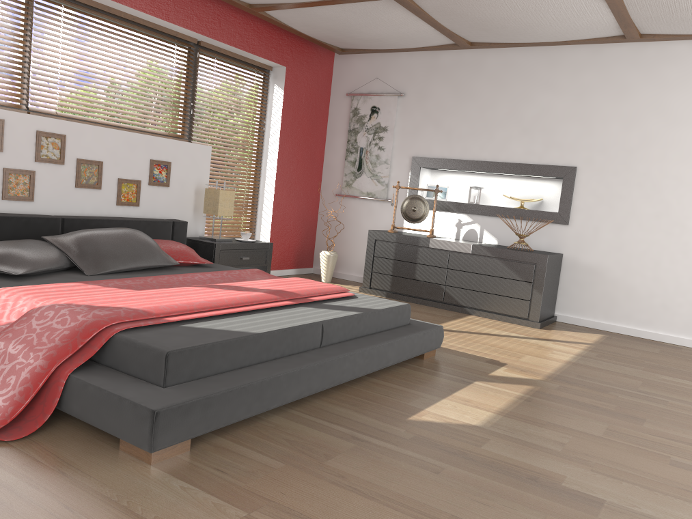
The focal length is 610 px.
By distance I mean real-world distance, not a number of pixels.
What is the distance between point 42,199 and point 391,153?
3418 millimetres

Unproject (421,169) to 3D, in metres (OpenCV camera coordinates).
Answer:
(0.77, -0.91, 6.11)

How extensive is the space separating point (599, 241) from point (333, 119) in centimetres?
305

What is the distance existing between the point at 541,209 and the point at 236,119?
9.88 ft

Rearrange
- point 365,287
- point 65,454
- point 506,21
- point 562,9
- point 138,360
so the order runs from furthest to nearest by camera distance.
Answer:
point 365,287, point 506,21, point 562,9, point 138,360, point 65,454

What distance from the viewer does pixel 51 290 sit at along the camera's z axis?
2.72m

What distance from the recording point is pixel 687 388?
3544 millimetres

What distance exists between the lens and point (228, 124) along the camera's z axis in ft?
18.9

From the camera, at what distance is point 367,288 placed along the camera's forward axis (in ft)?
19.0

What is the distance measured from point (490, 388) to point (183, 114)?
3.61m

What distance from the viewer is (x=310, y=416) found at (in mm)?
2453

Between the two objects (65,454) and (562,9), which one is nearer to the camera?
(65,454)

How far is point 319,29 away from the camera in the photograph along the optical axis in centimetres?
537

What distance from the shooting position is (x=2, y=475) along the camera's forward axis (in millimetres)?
1738

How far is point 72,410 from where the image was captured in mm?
2079

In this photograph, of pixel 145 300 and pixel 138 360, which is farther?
pixel 145 300

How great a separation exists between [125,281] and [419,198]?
3.29 meters

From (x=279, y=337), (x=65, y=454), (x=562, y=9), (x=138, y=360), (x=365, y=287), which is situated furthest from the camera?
(x=365, y=287)

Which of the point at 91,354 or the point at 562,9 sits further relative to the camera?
the point at 562,9

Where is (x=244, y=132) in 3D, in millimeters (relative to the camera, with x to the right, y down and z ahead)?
(-989, -1231, 5882)

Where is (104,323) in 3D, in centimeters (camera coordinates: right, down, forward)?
(-89, 24, 225)

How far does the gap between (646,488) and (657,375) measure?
6.18 ft

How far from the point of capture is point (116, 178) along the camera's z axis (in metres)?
4.44
